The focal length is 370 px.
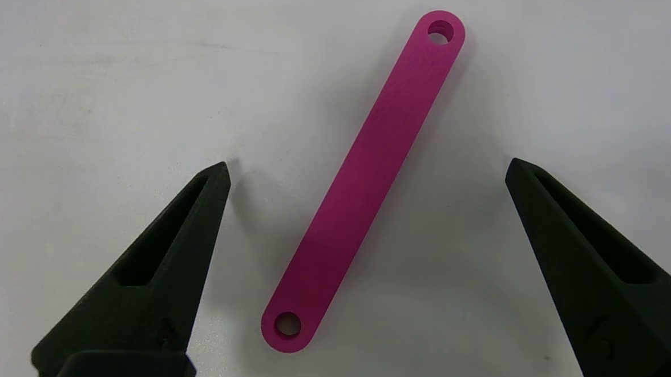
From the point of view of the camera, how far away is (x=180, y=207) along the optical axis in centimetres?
10.3

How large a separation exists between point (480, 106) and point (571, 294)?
0.233 feet

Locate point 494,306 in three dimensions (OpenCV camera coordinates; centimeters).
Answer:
(5.4, 4.0, 12.4)

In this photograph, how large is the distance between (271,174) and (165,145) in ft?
0.133

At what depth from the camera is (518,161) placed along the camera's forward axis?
0.117 meters

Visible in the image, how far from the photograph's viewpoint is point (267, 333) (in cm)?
11.9

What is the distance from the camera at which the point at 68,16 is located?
144 millimetres

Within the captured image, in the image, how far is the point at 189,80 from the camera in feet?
0.455

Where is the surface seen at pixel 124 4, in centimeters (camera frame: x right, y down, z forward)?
(-8.2, -7.1, 14.4)

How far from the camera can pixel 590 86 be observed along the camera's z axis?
0.437 feet

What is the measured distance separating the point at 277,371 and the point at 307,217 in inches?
2.07

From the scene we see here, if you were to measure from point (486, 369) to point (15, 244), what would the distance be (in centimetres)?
17.0

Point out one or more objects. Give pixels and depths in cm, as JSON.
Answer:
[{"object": "loose pink strip", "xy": [365, 195], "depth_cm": 12.3}]

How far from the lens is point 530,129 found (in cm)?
13.2

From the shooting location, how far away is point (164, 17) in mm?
142
